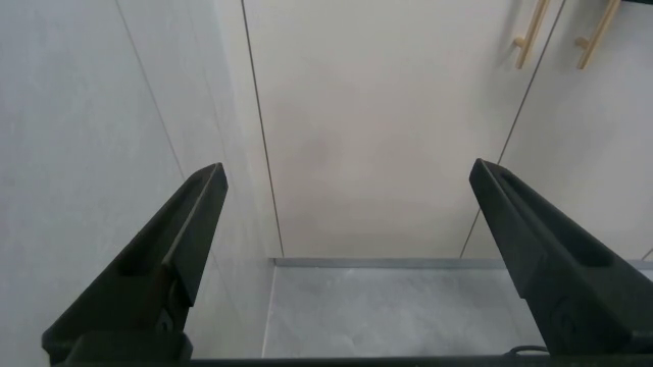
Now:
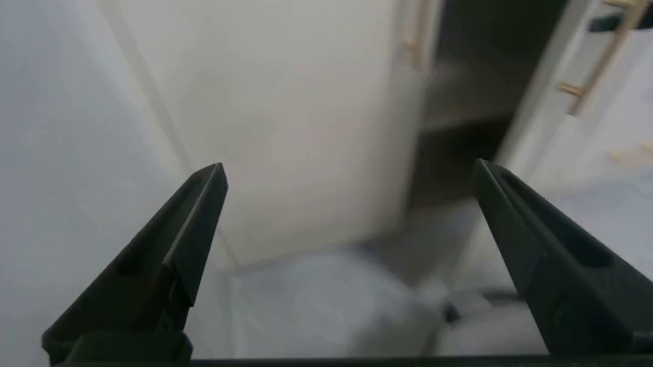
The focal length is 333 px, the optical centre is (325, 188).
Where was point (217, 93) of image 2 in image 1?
[307, 59]
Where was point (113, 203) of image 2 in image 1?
[190, 126]
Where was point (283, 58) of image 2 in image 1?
[379, 33]
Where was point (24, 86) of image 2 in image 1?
out of view
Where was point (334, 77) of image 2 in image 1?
[426, 65]
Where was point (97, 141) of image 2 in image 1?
[191, 62]
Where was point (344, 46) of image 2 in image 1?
[444, 31]
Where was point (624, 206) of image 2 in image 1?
out of view
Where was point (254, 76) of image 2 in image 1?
[346, 48]
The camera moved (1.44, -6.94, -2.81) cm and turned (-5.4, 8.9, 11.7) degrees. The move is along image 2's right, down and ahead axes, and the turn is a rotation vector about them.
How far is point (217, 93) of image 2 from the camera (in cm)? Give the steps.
Match in image 1: (307, 59)
Lens distortion: small
With the camera's turn undone = (307, 59) rotated by (5.4, -8.9, -11.7) degrees = (221, 30)
Disparity in y = 30 - 93 = -63 px
Pixels from centre = 30 - 188 = -158 px
Depth = (focal length × move down - pixels from centre × move ahead) / disparity = (333 × (-6.94) - (-158) × (-2.81)) / (-63) = (-2311.02 - 443.98) / (-63) = -2755 / (-63) = 43.7 cm
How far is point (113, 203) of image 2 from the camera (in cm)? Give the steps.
Match in image 1: (190, 126)
Lens distortion: small
With the camera's turn undone = (190, 126) rotated by (5.4, -8.9, -11.7) degrees = (107, 124)
Disparity in y = 124 - 203 = -79 px
Pixels from centre = 124 - 188 = -64 px
Depth = (focal length × move down - pixels from centre × move ahead) / disparity = (333 × (-6.94) - (-64) × (-2.81)) / (-79) = (-2311.02 - 179.84) / (-79) = -2490.86 / (-79) = 31.5 cm
